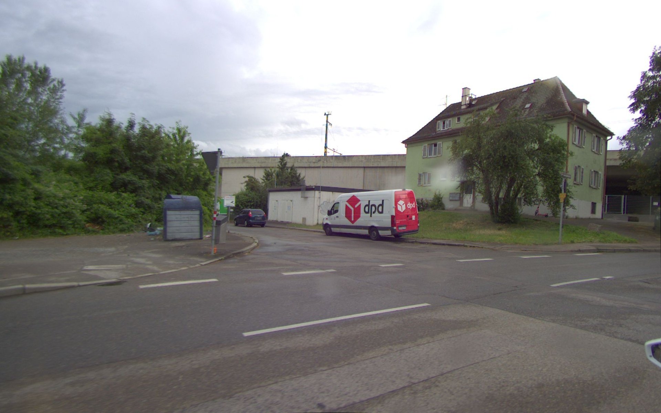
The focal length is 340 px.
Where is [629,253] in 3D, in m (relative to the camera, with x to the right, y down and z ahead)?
(11.41, 1.66, 13.03)

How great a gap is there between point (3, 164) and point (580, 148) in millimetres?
36342

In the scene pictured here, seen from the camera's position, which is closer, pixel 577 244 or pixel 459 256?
pixel 459 256

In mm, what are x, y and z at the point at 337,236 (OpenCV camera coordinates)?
(217, 1416, 18097)

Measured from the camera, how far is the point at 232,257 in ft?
33.0

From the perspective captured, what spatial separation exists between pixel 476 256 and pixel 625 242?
933 cm

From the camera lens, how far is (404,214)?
17.4m

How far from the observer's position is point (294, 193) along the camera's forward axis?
113ft

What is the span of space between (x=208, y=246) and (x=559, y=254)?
40.4 ft

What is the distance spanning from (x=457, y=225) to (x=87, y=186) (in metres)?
22.4

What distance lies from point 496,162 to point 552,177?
3.18 m

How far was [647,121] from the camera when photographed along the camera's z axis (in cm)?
2475

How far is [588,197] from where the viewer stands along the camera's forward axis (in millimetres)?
28796

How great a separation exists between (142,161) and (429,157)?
26514 millimetres

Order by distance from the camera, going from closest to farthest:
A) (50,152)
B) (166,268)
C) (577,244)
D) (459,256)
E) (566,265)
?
(166,268)
(566,265)
(459,256)
(577,244)
(50,152)

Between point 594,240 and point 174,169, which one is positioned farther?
point 174,169

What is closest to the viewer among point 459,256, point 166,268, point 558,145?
point 166,268

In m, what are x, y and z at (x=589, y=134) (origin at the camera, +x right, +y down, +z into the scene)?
(21.58, -6.04, 28.49)

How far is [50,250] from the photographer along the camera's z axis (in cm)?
1063

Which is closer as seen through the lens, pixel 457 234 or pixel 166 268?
pixel 166 268

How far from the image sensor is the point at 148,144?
68.9 feet

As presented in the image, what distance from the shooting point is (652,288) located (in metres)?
6.83

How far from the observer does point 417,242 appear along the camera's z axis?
16.0 m
